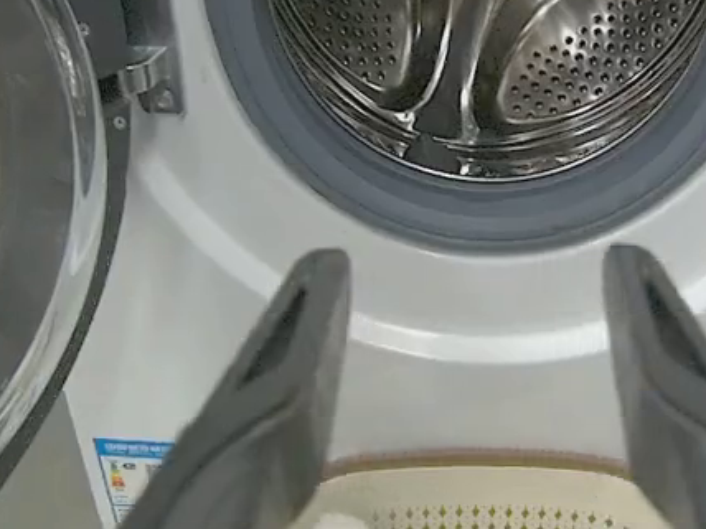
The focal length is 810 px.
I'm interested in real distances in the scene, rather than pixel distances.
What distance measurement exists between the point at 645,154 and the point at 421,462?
10.84 inches

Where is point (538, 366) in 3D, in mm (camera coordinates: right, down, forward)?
(128, 72, 554)

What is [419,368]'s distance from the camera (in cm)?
57.0

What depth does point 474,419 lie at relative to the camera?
1.926 feet

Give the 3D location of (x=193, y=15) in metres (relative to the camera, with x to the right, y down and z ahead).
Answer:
(-0.092, -0.146, 0.488)

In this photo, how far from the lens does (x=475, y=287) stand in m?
0.550

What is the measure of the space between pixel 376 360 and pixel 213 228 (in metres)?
0.142

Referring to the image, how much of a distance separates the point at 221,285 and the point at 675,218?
303 millimetres

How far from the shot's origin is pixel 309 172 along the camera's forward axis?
20.88 inches

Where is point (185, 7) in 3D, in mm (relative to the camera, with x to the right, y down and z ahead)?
(-97, -150, 486)

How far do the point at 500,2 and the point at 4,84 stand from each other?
1.837ft

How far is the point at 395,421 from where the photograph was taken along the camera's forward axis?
0.600 m

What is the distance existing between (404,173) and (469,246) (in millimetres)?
66

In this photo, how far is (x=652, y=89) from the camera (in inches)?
19.46

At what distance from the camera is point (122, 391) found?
62.5 cm

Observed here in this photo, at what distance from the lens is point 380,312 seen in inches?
22.44

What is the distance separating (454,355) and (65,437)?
0.469 m

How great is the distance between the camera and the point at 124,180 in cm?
48.8
